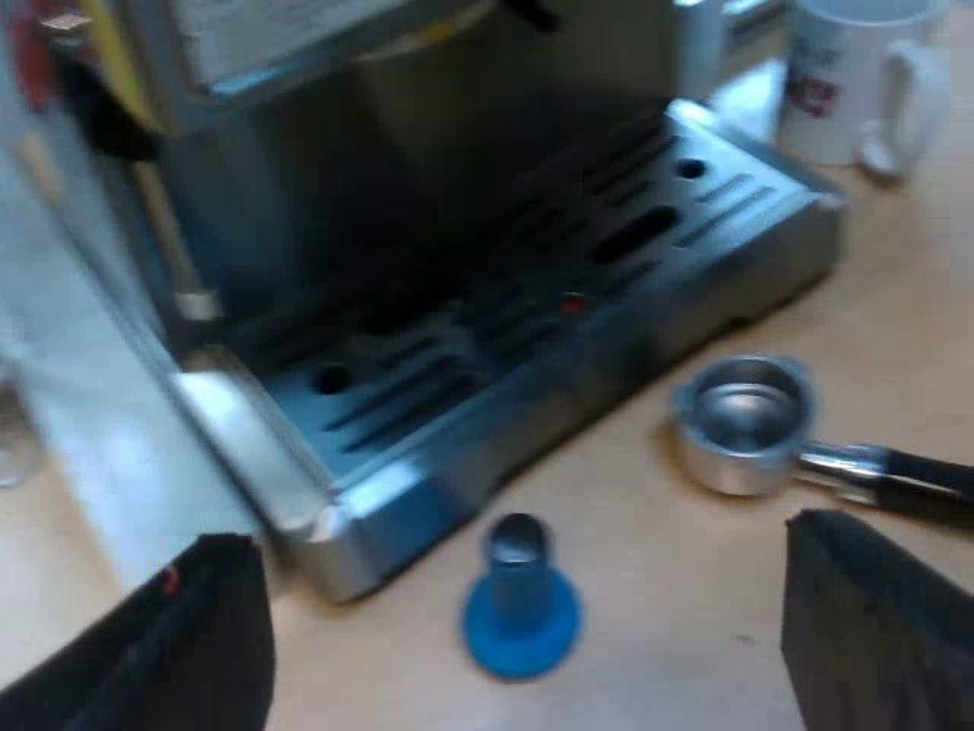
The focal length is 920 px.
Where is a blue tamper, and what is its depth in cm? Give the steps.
Position in the image: (521, 600)
Endpoints: (475, 582), (580, 619)
Size in the image = √((580 - 475)² + (619 - 582)²) = 111 px
Real size ≈ 4.6 cm
Depth = focal length × real size / size in the image = 920 × 4.6 / 111 = 38.1 cm
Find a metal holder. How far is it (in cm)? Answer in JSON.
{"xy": [746, 425], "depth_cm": 42.7}
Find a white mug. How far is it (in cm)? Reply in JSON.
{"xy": [853, 76], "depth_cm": 52.9}
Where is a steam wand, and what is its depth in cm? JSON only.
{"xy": [168, 242], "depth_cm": 38.8}
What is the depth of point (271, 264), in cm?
43.2
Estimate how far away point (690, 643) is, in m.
0.379
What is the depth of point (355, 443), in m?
0.388
